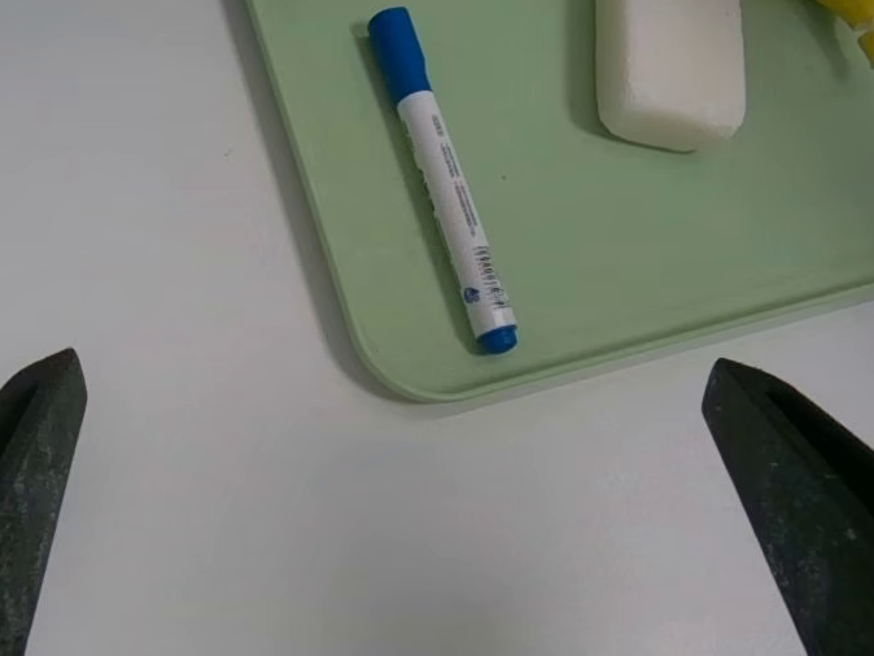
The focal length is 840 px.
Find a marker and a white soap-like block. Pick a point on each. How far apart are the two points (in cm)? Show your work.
Marker: at (394, 39), depth: about 33.1 cm
White soap-like block: at (665, 0), depth: about 35.3 cm
Difference across the image: about 12.0 cm
Depth difference = 35.3 - 33.1 = 2.2 cm
Distance = sqrt(difference across the image^2 + depth difference^2) = sqrt(12.0^2 + 2.2^2) = 12.2 cm
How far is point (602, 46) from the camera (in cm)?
35.9
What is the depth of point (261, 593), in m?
0.286
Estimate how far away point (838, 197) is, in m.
0.387
